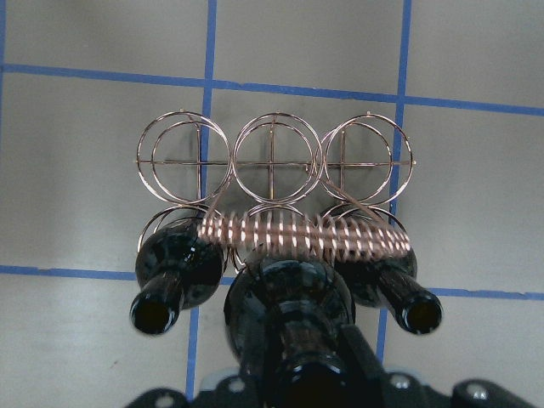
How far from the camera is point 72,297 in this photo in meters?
0.472

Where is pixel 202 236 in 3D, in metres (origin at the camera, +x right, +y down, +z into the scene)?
(-0.044, 0.021, 0.233)

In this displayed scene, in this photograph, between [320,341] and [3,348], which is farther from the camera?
[3,348]

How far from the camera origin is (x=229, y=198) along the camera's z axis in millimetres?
477

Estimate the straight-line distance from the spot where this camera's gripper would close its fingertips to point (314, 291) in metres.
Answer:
0.039

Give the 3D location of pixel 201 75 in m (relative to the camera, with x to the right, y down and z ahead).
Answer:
(-0.089, -0.150, 0.466)

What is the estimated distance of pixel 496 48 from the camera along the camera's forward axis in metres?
0.486

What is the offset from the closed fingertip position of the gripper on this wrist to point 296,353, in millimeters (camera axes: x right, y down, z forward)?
(-5, -11, -32)

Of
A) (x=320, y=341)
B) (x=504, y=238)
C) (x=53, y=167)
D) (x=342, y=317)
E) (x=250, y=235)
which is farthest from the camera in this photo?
(x=504, y=238)

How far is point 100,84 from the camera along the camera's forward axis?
1.508ft

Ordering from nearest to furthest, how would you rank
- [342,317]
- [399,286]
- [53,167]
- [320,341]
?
[320,341]
[342,317]
[399,286]
[53,167]

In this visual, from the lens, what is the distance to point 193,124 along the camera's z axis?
469 millimetres

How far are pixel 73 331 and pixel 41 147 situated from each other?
8.79 inches

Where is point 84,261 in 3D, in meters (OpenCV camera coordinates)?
(-0.231, 0.072, 0.471)

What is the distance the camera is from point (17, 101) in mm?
455

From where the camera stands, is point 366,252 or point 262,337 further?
point 366,252

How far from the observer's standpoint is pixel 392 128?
48.3cm

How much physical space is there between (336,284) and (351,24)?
1.226 ft

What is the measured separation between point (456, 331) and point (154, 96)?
0.477m

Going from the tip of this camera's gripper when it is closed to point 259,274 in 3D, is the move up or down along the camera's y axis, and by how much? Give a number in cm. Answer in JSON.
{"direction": "up", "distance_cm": 2.2}

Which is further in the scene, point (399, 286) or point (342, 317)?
point (399, 286)

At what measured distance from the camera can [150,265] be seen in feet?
0.999

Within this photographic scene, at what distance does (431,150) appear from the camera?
48.8 cm

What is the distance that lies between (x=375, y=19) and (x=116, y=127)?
13.21 inches

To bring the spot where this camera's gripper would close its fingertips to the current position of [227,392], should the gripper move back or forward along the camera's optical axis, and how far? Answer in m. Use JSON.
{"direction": "back", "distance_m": 0.051}

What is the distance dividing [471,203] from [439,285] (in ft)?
0.363

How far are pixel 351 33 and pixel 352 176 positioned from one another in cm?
17.2
